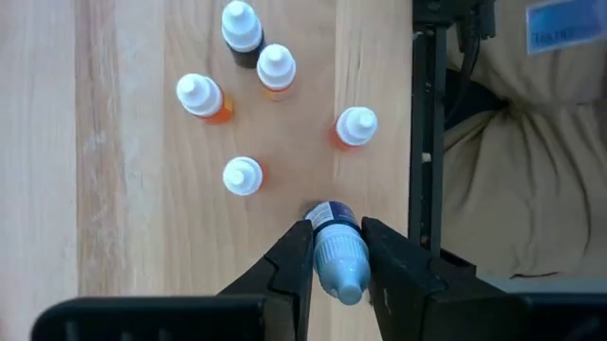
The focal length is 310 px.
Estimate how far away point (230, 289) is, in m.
0.061
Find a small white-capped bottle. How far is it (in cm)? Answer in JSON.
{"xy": [205, 100], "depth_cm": 12.8}
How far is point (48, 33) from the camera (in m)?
0.159
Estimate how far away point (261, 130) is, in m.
0.168
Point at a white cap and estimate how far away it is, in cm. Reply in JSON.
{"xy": [277, 62], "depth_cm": 12.5}
